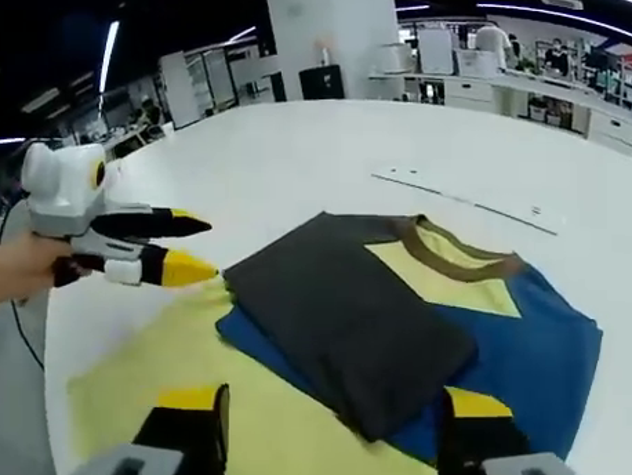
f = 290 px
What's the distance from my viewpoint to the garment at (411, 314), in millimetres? Depth: 216 mm.
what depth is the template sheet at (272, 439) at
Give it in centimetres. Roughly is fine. Close to 16 cm.
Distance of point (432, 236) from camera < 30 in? Yes
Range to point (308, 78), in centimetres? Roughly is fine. About 245 cm from the camera.
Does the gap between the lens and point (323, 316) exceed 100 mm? Yes
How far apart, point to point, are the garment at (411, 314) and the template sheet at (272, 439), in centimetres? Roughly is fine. Somewhere around 14 cm.
